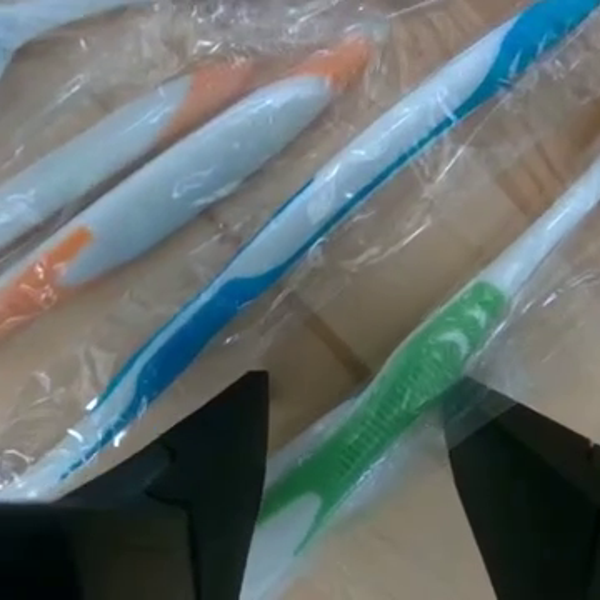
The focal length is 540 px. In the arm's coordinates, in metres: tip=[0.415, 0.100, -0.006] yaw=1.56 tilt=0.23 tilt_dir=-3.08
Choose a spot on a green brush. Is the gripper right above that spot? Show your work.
Green brush: pixel (442, 360)
Where the gripper would land: (359, 394)
Offset right in the image: about 0.014 m
Offset up in the image: about 0.011 m
Image right, in the arm's axes = (cos(yaw), sin(yaw)) = (cos(1.56), sin(1.56)) = (0.011, 1.000)
Image up, in the arm's axes = (-sin(yaw), cos(yaw)) = (-1.000, 0.011)
Move = offset right * image right + offset up * image up = 0.014 * (0.011, 1.000) + 0.011 * (-1.000, 0.011) = (-0.011, 0.014) m
New position = tip + move = (0.415, 0.100) + (-0.011, 0.014) = (0.404, 0.114) m
Length of the move = sqrt((-0.011)^2 + 0.014^2) = 0.018 m
Lined up (within 0.02 m)? 0.018 < 0.02, so yes
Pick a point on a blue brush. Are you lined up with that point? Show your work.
Blue brush: pixel (324, 225)
Where the gripper would land: (359, 394)
Offset right in the image: about -0.007 m
Offset up in the image: about 0.034 m
Image right, in the arm's axes = (cos(yaw), sin(yaw)) = (cos(1.56), sin(1.56)) = (0.011, 1.000)
Image up, in the arm's axes = (-sin(yaw), cos(yaw)) = (-1.000, 0.011)
Move = offset right * image right + offset up * image up = -0.007 * (0.011, 1.000) + 0.034 * (-1.000, 0.011) = (-0.034, -0.007) m
New position = tip + move = (0.415, 0.100) + (-0.034, -0.007) = (0.381, 0.093) m
Length of the move = sqrt((-0.034)^2 + (-0.007)^2) = 0.035 m
Lined up (within 0.02 m)? 0.035 >= 0.02, so no
